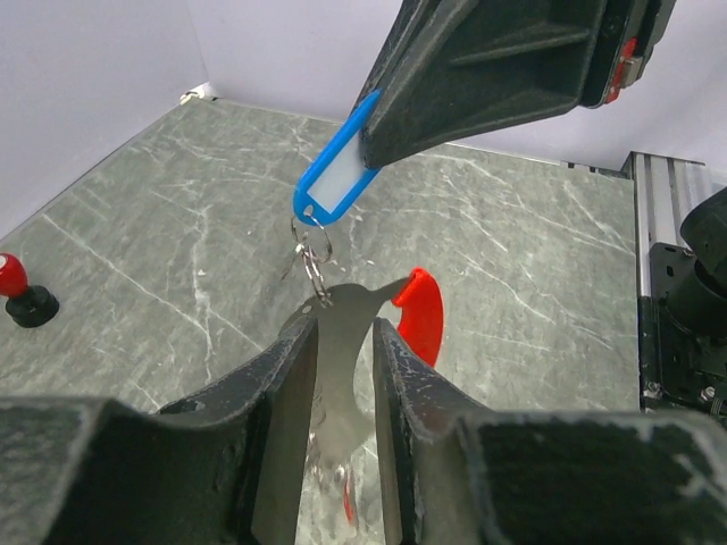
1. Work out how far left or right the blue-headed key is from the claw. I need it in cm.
Left 1.0cm.
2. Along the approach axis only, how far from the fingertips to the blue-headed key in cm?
About 2.5cm.
